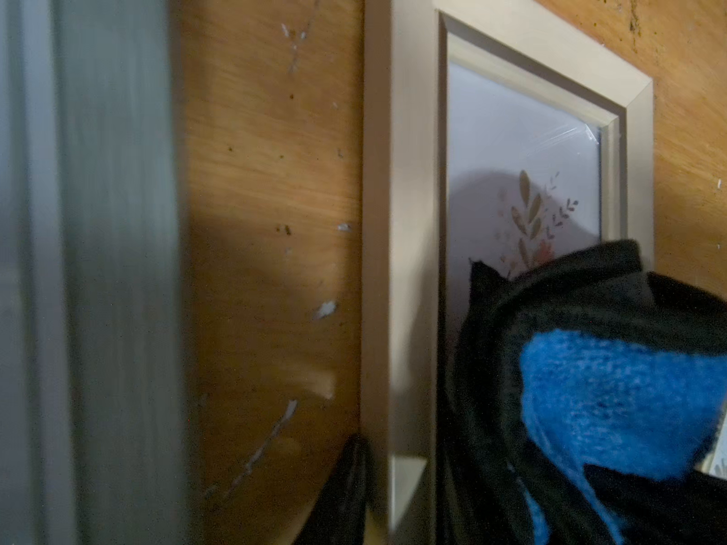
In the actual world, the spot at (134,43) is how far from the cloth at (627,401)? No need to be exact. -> The actual distance between the spot at (134,43) and the cloth at (627,401) is close to 14 centimeters.
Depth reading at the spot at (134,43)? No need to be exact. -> The z-distance from the camera to the spot at (134,43) is 7 centimeters.
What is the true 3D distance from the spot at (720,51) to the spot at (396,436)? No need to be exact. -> The Euclidean distance from the spot at (720,51) to the spot at (396,436) measures 36 centimeters.
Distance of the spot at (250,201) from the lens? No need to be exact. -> Seen from the camera, the spot at (250,201) lies at a depth of 9 centimeters.
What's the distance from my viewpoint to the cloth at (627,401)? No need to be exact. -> The z-distance from the camera to the cloth at (627,401) is 7 centimeters.
